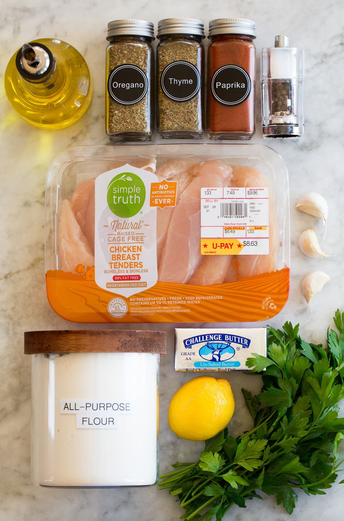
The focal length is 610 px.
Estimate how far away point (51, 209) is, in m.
0.574
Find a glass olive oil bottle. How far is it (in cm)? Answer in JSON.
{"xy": [48, 84], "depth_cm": 53.9}
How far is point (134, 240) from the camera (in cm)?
55.8
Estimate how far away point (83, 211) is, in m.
0.566
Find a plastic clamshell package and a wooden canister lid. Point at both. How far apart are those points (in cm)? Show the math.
Plastic clamshell package: at (166, 233), depth ≈ 56.5 cm
Wooden canister lid: at (95, 341), depth ≈ 47.8 cm
Difference across the image ≈ 10.5 cm
Depth difference = 56.5 - 47.8 = 8.7 cm
Total distance = sqrt(difference across the image^2 + depth difference^2) = sqrt(10.5^2 + 8.7^2) = 13.6 cm
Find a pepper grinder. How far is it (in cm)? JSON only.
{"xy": [282, 90], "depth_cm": 55.7}
